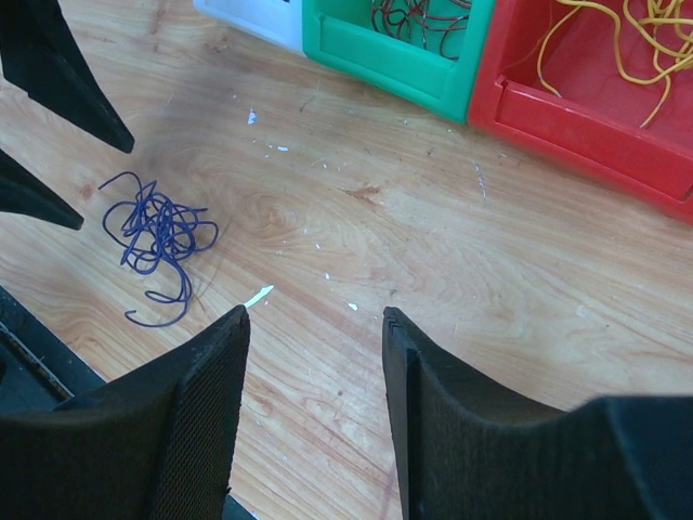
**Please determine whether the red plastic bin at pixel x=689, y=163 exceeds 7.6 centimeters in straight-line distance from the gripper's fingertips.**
Yes.

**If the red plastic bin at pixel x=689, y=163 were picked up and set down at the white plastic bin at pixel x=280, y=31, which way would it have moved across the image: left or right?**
left

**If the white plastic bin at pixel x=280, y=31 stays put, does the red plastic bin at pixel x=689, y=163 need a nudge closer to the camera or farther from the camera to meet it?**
farther

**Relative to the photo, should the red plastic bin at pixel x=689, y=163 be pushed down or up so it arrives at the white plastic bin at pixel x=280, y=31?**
up

